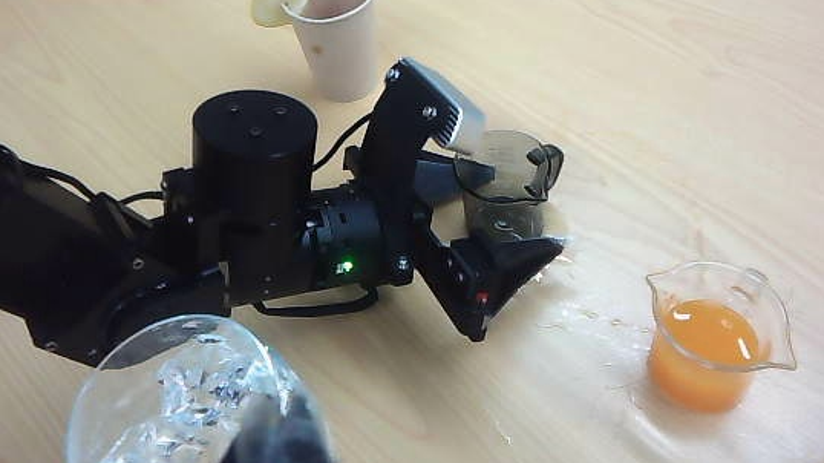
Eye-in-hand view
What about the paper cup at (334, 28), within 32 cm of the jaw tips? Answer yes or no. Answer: No.
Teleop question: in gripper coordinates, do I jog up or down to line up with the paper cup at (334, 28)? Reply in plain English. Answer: To aim directly at the paper cup at (334, 28), the end effector must shift, in its own frame, down.
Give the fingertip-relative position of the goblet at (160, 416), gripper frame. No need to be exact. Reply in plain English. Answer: Roughly 5 cm left, 11 cm down and 8 cm forward.
